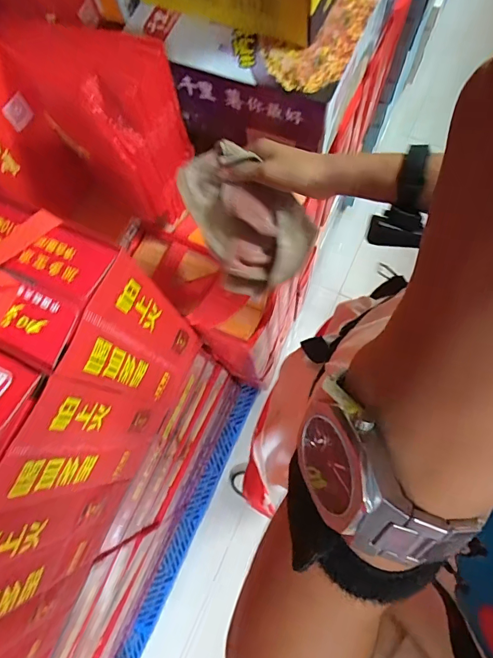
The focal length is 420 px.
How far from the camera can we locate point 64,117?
565 millimetres

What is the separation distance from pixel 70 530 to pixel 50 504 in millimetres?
112

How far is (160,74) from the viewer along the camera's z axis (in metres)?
0.508

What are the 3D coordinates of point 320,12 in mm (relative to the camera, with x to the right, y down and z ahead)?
(99, -421, 533)

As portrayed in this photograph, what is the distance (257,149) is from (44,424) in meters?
0.368

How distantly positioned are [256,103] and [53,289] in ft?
1.330

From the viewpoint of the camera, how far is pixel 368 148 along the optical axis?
4.635 feet

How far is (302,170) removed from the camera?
1.515 ft

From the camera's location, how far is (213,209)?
52.1cm

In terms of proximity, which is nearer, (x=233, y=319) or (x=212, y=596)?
(x=233, y=319)

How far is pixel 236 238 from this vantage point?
1.773 feet

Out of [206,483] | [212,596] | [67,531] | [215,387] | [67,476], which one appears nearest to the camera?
[67,476]

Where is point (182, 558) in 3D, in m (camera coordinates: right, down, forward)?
(-0.210, 0.749, 1.419)

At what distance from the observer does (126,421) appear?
1.957 ft

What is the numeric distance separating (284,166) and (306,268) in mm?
755

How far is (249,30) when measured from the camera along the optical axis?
0.589 metres

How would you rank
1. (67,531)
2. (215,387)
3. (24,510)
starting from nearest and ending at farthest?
(24,510)
(67,531)
(215,387)

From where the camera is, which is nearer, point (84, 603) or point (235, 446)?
point (84, 603)

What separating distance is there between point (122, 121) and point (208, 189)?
13.4 cm

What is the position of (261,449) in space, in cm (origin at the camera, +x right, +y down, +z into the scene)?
(2.2, 16.9, 59.9)

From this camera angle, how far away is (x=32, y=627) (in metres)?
0.560

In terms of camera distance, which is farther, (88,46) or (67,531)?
(67,531)

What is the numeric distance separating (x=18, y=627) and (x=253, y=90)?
75.1cm
